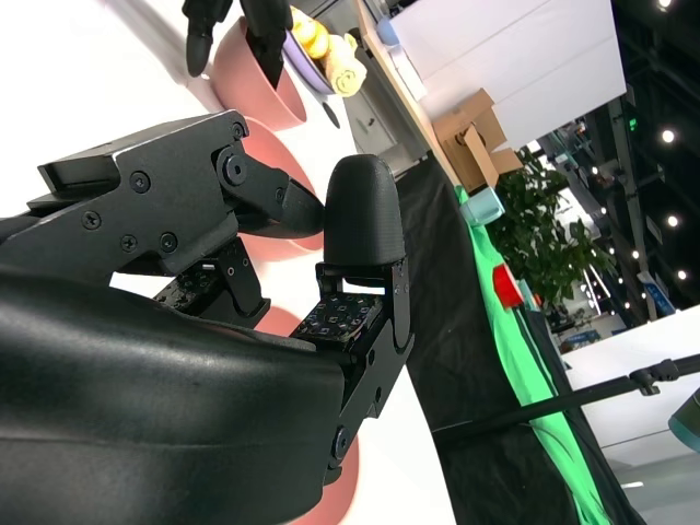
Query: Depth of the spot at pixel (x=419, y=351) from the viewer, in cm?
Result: 98.9
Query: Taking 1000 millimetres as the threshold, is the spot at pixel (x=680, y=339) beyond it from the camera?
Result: yes
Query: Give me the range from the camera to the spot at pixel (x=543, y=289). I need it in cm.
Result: 331.4
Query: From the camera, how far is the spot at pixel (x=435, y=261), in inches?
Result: 40.3
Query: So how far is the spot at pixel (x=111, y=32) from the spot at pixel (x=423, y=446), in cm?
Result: 51.4
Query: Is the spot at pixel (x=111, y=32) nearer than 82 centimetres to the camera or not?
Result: yes
